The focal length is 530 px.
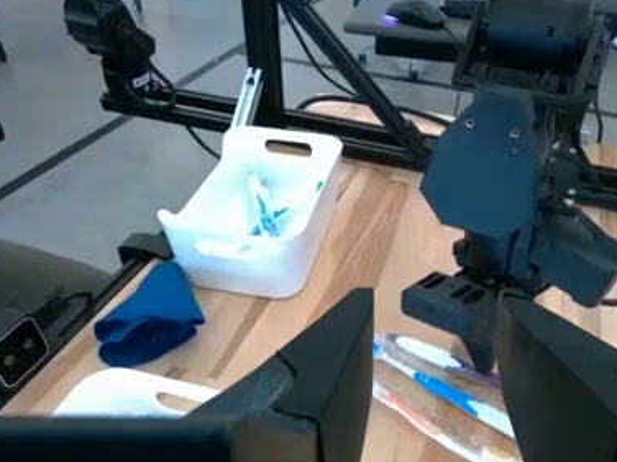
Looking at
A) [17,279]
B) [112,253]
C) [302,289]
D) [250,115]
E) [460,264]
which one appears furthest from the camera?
[112,253]

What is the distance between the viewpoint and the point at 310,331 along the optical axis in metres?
0.084

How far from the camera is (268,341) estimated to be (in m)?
0.487

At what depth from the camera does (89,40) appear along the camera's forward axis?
77.2cm

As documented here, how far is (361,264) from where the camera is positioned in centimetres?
56.1

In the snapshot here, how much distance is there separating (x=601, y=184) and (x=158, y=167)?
196.9 cm

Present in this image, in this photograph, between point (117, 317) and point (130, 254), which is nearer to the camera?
point (117, 317)

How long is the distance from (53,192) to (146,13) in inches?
87.59

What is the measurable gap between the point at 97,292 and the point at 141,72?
40.7 cm

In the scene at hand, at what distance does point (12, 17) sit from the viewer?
12.518 ft

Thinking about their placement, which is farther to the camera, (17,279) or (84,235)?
(84,235)

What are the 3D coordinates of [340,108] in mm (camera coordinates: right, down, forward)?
(51, -189, 818)

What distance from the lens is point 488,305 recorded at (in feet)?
1.046

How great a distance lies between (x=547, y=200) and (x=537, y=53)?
0.314 ft

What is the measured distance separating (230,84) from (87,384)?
2.699 metres

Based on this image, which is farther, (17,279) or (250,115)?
(17,279)

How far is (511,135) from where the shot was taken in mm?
260

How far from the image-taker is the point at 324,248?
22.98 inches

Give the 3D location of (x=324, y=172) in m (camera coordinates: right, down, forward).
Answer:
(0.020, -0.067, 0.614)

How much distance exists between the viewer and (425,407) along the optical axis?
0.422m

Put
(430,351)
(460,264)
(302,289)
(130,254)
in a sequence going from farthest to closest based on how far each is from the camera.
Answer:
(130,254) → (302,289) → (430,351) → (460,264)

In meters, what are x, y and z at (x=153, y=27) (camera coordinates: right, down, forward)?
(-1.022, -1.373, 3.712)

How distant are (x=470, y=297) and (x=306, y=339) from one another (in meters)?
0.266
